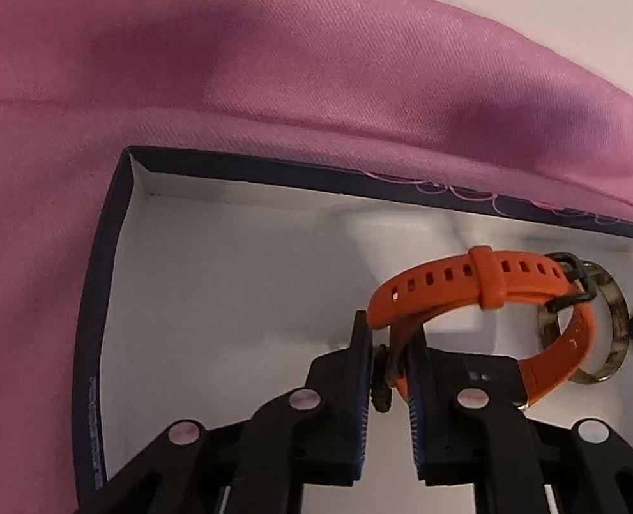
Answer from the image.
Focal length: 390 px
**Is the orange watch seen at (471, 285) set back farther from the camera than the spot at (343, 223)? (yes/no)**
no

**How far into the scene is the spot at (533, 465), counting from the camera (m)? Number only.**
0.052

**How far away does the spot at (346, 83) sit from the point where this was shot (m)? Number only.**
0.174

